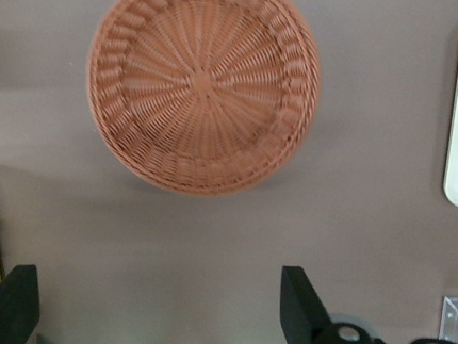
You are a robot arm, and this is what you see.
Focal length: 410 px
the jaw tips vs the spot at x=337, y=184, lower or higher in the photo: lower
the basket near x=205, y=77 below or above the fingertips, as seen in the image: above
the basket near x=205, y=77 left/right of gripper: right
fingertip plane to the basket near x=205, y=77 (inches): 16.1
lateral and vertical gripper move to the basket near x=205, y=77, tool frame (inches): right by 1.2, up by 2.7
